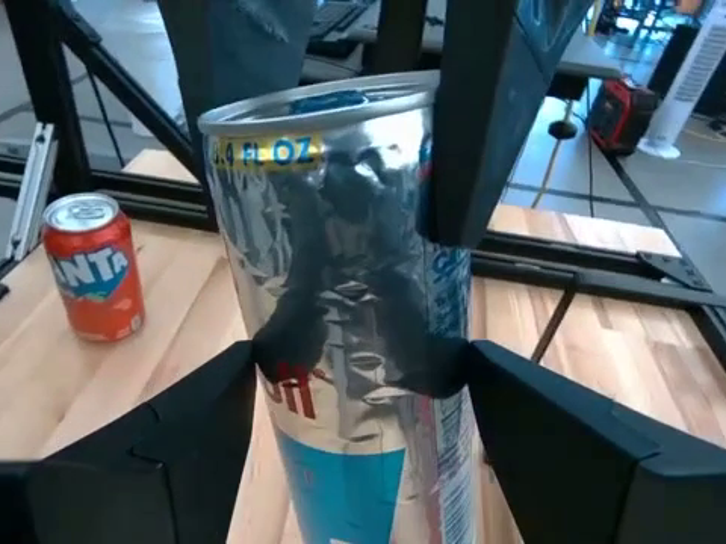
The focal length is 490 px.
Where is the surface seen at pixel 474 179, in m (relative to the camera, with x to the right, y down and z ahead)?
(0.019, -0.016, 0.085)

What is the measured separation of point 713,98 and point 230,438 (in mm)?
4753

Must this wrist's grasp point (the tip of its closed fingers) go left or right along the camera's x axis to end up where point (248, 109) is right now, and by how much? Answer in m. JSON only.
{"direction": "left", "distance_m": 0.024}

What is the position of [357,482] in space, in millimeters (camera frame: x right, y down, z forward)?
(-1, 44, 102)

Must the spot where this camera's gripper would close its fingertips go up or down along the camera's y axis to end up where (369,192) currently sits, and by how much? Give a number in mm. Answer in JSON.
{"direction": "up", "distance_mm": 32}

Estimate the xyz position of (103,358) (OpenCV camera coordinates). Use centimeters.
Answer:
(-22.7, 7.6, 40.8)

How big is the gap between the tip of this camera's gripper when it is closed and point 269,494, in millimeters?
276

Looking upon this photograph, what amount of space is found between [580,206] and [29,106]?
123.89 inches

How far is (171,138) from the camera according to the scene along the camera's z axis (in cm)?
51.0

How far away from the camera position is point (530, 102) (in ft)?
0.297

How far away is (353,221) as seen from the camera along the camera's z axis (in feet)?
0.268

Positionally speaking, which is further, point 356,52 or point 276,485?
point 356,52

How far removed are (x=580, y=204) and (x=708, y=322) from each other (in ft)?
7.456

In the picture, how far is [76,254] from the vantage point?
0.353 metres

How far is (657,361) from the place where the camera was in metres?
0.503

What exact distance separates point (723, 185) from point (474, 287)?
10.843 feet

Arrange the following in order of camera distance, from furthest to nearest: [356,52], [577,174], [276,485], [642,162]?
[642,162] → [577,174] → [356,52] → [276,485]

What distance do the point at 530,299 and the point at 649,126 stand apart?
347.7 centimetres

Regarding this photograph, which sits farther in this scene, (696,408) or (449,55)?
(696,408)

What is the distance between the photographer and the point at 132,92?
483 millimetres

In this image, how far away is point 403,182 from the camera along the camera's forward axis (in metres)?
0.083

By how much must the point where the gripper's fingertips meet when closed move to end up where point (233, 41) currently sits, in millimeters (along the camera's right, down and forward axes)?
(-31, -73, 2)

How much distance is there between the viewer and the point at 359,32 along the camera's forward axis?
1028mm

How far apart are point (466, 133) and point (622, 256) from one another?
1.987 ft

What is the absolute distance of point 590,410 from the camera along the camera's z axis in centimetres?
7.4

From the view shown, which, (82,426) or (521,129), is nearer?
(521,129)

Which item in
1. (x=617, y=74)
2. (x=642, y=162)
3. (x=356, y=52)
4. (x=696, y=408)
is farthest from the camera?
(x=642, y=162)
